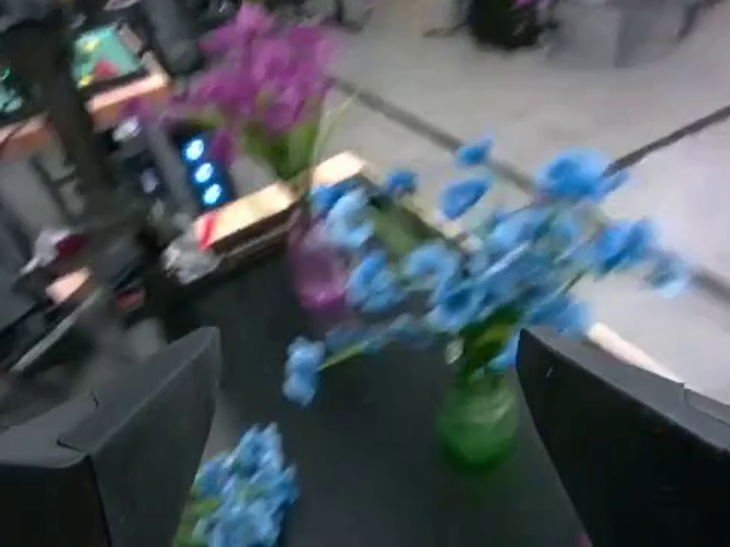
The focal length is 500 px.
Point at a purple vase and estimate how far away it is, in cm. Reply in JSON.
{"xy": [318, 263], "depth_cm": 61.1}
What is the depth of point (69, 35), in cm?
53.0
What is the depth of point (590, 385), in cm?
8.2
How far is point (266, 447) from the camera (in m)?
0.482
